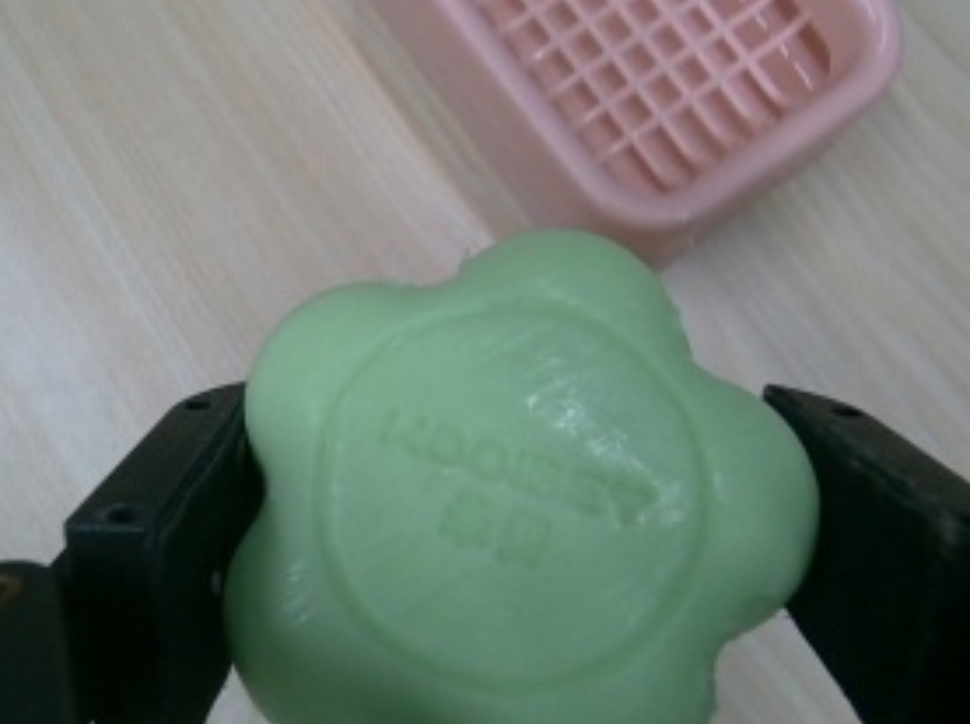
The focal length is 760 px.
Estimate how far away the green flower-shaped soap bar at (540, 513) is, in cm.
7.4
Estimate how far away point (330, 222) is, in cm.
19.3
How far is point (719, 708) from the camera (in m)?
0.179
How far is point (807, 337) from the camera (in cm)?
19.1
